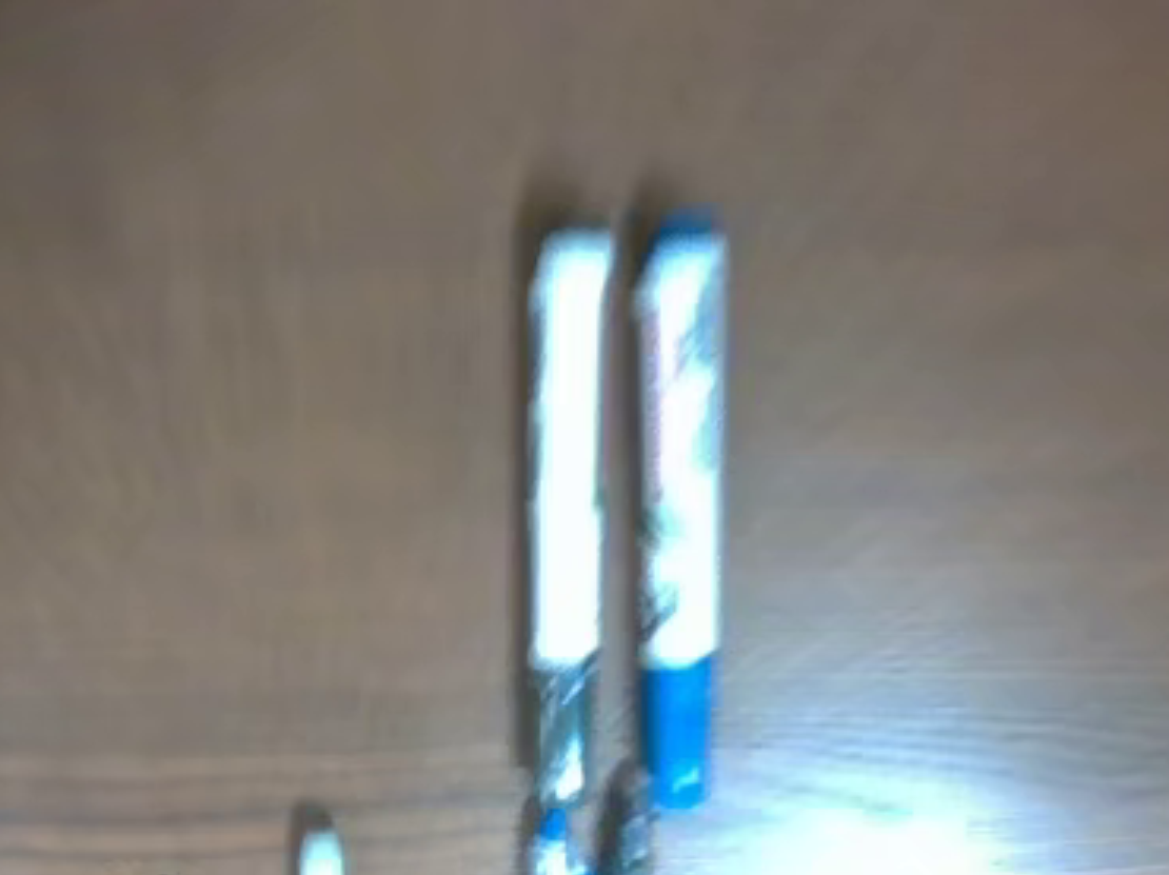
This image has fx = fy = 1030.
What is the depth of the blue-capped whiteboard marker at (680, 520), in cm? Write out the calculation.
Physical size ≈ 14.2 cm
Edges: (680, 213), (680, 807)
Size in pixels = 807 - 213 = 594 px
Distance from the camera = focal length × physical size / size in pixels = 1030 × 14.2 / 594 = 24.6 cm
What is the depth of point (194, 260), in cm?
23.4
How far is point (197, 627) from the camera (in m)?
0.249
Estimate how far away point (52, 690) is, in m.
0.249
